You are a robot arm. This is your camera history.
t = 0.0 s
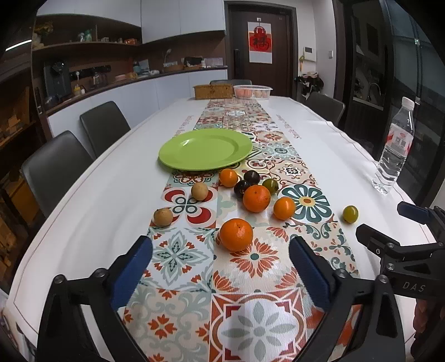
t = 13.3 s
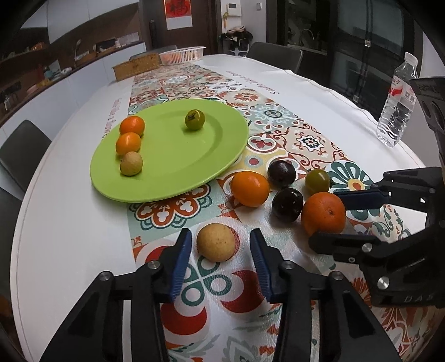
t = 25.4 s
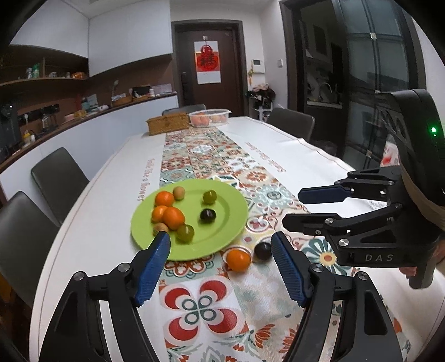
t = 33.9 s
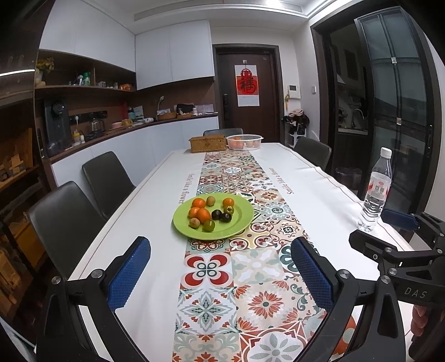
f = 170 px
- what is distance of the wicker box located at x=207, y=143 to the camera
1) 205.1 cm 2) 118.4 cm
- 2)
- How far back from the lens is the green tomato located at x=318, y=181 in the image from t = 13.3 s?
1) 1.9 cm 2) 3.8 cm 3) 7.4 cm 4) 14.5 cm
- 4)
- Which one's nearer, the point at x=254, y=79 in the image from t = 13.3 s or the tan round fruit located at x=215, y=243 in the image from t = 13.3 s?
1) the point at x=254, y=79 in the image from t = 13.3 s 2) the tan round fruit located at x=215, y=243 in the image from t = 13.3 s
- 2)
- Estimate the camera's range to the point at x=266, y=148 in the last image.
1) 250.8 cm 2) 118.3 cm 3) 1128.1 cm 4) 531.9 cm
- 2)
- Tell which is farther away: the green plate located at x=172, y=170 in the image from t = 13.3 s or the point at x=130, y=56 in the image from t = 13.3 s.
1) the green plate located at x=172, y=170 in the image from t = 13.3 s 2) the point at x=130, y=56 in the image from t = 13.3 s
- 2)
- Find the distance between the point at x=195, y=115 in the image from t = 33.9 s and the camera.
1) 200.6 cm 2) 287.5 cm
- 1)
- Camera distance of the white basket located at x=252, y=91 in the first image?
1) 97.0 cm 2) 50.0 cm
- 1)
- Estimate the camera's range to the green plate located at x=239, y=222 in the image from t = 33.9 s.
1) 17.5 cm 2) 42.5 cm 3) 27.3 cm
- 2)
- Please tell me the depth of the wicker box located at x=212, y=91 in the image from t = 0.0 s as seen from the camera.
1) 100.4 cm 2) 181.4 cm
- 1)
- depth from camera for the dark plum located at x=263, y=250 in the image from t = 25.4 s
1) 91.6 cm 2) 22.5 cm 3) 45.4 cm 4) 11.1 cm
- 2)
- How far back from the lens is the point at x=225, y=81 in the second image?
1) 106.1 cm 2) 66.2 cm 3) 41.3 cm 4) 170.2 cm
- 3)
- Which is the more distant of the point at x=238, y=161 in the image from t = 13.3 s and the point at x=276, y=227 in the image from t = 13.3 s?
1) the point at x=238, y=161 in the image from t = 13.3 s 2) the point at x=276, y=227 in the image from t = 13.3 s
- 1)
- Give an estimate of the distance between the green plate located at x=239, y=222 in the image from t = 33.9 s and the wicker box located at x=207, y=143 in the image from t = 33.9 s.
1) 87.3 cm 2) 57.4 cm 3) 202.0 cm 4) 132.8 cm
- 1)
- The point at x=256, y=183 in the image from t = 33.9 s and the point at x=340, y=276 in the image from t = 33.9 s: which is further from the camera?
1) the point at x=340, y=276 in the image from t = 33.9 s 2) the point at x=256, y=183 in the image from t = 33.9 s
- 2)
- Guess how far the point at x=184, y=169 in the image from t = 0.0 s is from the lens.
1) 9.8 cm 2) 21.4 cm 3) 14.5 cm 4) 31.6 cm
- 4)
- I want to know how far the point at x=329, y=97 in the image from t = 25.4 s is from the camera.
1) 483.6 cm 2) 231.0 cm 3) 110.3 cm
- 2)
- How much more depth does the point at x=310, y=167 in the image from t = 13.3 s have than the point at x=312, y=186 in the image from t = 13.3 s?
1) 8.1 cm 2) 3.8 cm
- 2)
